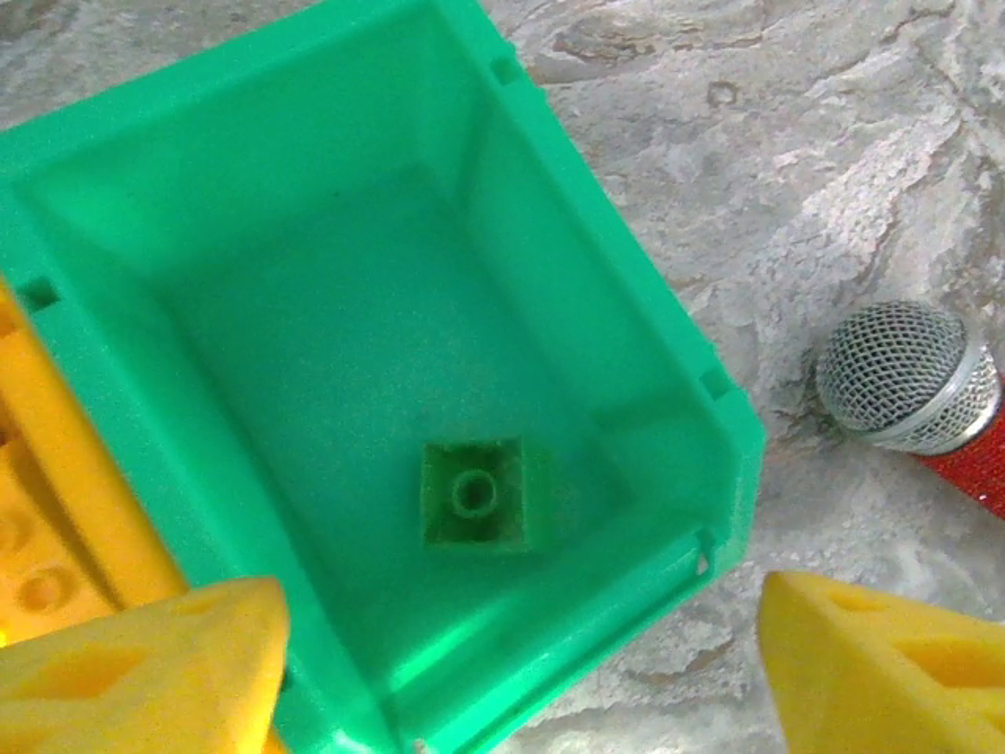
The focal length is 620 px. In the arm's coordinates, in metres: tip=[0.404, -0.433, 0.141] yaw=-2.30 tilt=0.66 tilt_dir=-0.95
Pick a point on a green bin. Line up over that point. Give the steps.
Green bin: at (713, 424)
Where the gripper would land: (464, 553)
Offset right in the image ≈ 0.052 m
Offset up in the image ≈ 0.033 m
Image right, in the arm's axes = (cos(yaw), sin(yaw)) = (cos(-2.30), sin(-2.30)) = (-0.666, -0.746)
Image up, in the arm's axes = (-sin(yaw), cos(yaw)) = (0.746, -0.666)
Move = offset right × image right + offset up × image up = 0.052 × (-0.666, -0.746) + 0.033 × (0.746, -0.666) = (-0.010, -0.061) m
Goal = tip + move = (0.404, -0.433) + (-0.010, -0.061) = (0.394, -0.494) m
Distance to move = √((-0.010)² + (-0.061)²) = 0.062 m
Already lined up (within 0.02 m)? 0.062 ≥ 0.02, so no
